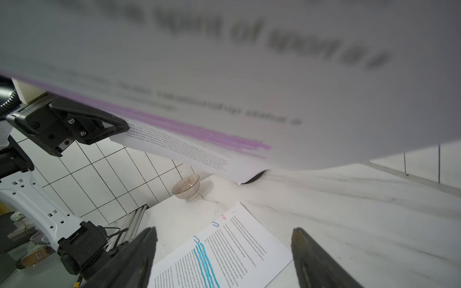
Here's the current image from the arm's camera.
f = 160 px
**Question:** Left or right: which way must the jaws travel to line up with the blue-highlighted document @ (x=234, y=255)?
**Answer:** right

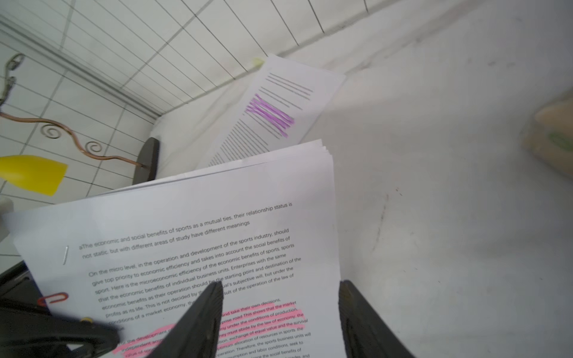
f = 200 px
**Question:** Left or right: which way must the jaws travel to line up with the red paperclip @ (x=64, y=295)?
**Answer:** left

